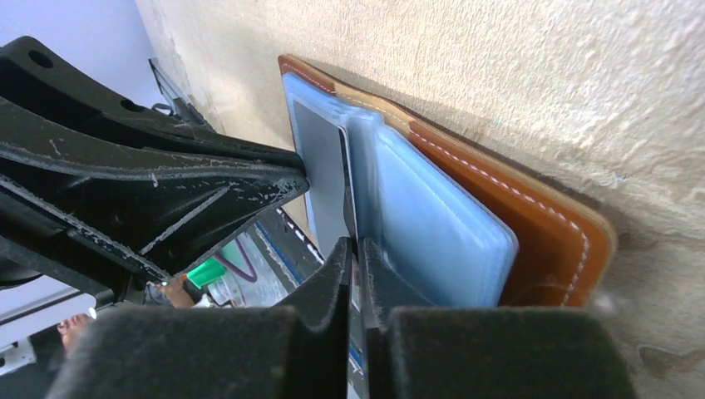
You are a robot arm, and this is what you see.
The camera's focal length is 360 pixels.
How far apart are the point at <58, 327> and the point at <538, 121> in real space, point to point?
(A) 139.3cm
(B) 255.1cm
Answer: A
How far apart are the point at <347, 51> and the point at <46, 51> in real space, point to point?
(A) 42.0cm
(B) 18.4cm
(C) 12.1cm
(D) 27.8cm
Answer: C
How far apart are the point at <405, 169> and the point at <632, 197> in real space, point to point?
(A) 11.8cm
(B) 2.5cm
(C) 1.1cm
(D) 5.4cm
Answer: D
